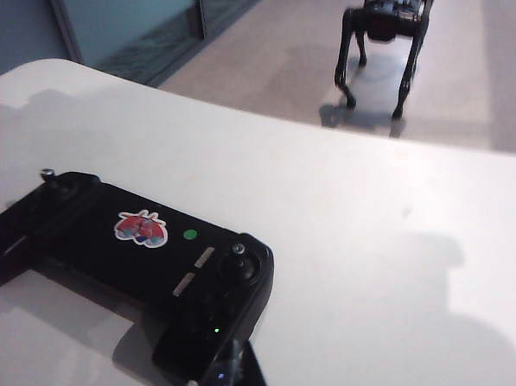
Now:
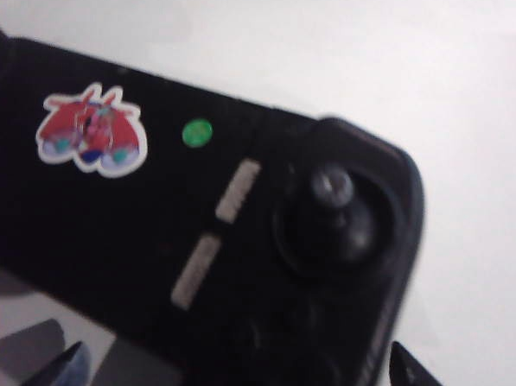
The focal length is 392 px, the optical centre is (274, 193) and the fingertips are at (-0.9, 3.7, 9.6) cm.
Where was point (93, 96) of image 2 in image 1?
[144, 215]
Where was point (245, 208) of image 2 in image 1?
[206, 263]
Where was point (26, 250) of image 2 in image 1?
[106, 272]
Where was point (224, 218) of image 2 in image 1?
[197, 266]
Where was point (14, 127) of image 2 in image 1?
[103, 223]
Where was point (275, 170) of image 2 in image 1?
[221, 248]
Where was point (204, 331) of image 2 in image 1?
[186, 300]
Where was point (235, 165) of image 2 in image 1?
[205, 248]
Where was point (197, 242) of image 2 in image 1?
[185, 275]
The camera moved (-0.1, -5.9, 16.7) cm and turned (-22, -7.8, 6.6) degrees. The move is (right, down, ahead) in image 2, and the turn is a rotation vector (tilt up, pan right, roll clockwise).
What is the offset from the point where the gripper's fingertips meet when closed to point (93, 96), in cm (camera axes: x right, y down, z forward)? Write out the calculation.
Match in image 1: (144, 215)
Lens distortion: small
With the camera's turn undone = (144, 215) rotated by (22, 7.8, -6.6) degrees = (191, 74)
Disparity in x = 191 - 93 = 98 px
Pixels from centre = 191 - 274 = -83 px
Depth = (focal length * move right - pixels from centre * move ahead) / disparity = (392 * (-0.1) - (-83) * 16.7) / 98 = (-39.2 - (-1386.1)) / 98 = 1346.9 / 98 = 13.7 cm
Right of the camera = (x - centre x) * depth / focal length = (93 - 274) * 13.7 / 392 = -6.3 cm
Down from the camera = (y - centre y) * depth / focal length = (96 - 193) * 13.7 / 392 = -3.4 cm
From the fingertips = (right, down, depth) - fingertips = (-6.3, -3.4, 13.7) - (-0.9, 3.7, 9.6) = (-5.4, -7.1, 4.1) cm
Between the fingers? no
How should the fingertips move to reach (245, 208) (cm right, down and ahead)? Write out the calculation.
Match in image 1: (206, 263)
Lens distortion: small
With the camera's turn undone = (206, 263) rotated by (22, 7.8, -6.6) degrees = (260, 115)
Disparity in y = 115 - 208 = -93 px
Pixels from centre = 115 - 193 = -78 px
Depth = (focal length * move down - pixels from centre * move ahead) / disparity = (392 * (-5.9) - (-78) * 16.7) / (-93) = (-2312.8 - (-1302.6)) / (-93) = -1010.2 / (-93) = 10.9 cm
Right of the camera = (x - centre x) * depth / focal length = (245 - 274) * 10.9 / 392 = -0.8 cm
Down from the camera = (y - centre y) * depth / focal length = (208 - 193) * 10.9 / 392 = 0.4 cm
From the fingertips = (right, down, depth) - fingertips = (-0.8, 0.4, 10.9) - (-0.9, 3.7, 9.6) = (0.1, -3.3, 1.3) cm
Between the fingers? no
